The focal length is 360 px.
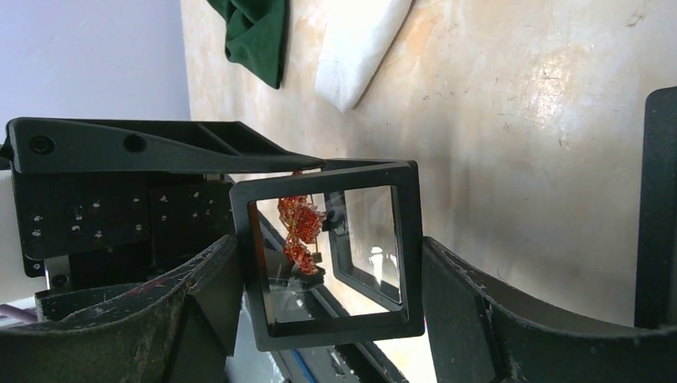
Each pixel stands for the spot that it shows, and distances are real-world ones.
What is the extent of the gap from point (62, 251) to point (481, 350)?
0.177 meters

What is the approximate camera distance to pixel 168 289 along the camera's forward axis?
8.8 cm

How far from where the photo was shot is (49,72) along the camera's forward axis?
56.2 cm

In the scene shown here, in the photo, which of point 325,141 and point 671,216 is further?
point 325,141

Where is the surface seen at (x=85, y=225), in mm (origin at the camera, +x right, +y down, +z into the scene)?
(-118, 16, 168)

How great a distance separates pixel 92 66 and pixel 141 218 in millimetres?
545

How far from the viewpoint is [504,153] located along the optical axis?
0.421 feet

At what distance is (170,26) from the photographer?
2.037 feet

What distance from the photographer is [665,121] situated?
2.92 inches

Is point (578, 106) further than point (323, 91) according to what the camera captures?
No

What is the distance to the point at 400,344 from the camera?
0.201 meters

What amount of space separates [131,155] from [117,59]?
0.561m

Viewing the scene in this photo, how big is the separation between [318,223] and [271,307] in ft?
0.129

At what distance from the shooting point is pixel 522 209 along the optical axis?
12.6cm

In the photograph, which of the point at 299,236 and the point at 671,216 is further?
the point at 299,236

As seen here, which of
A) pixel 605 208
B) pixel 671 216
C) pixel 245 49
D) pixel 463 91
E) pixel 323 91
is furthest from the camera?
pixel 245 49

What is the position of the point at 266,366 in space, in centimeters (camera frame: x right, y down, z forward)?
(-8.6, 20.9, 43.0)

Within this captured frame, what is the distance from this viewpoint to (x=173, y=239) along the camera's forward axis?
196mm

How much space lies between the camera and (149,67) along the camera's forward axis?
0.627 meters

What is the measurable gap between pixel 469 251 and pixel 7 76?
699 mm

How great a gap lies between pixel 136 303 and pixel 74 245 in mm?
115

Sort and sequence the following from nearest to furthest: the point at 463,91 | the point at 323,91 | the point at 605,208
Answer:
the point at 605,208
the point at 463,91
the point at 323,91

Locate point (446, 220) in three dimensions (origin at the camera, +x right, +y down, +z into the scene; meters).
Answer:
(0.047, 0.013, 0.158)
